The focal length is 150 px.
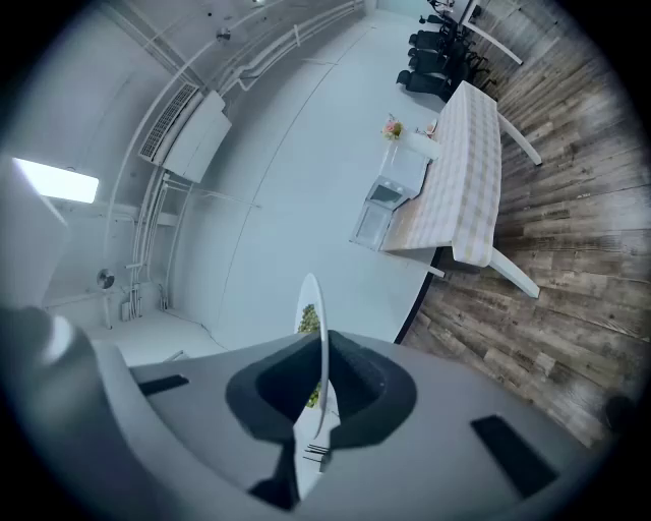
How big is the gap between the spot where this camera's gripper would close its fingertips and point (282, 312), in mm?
1634

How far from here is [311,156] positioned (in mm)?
1494

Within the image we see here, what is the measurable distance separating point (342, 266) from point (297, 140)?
4.926 feet

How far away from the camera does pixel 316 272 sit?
5.023 ft

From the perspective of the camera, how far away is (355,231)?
1175 mm

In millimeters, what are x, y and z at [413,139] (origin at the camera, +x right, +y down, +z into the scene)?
(461, -612, 617)

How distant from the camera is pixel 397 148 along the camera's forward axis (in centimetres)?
70.2

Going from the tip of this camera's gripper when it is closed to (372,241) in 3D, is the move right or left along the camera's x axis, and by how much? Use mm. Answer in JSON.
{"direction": "right", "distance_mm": 384}

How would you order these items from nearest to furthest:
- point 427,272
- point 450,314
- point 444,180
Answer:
point 444,180 < point 450,314 < point 427,272

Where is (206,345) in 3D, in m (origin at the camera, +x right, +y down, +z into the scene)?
(-1.407, 1.053, 1.419)

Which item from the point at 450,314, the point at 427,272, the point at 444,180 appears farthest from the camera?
the point at 427,272

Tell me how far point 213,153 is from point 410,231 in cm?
217.6

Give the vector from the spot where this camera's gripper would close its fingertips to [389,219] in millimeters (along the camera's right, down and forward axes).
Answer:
(511, -353, 1027)

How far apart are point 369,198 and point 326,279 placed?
2.805ft

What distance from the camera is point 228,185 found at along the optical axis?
1581 mm

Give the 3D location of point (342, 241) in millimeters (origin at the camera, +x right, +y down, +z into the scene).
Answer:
(172, -156, 1501)

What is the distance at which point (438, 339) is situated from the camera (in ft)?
3.29

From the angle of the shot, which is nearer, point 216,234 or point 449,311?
point 449,311

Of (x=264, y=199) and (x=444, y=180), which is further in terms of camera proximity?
(x=264, y=199)

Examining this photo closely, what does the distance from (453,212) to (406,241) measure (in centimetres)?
32.6

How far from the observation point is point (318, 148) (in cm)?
148.4

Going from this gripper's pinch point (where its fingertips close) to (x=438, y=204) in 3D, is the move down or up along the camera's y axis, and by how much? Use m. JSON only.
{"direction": "up", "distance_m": 0.268}

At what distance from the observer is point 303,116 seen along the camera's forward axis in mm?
1481

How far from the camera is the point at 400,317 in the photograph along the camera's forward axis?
1.48 meters

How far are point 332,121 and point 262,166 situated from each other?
97.3cm

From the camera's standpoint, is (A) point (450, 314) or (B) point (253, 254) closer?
(A) point (450, 314)

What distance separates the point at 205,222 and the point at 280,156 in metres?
1.22
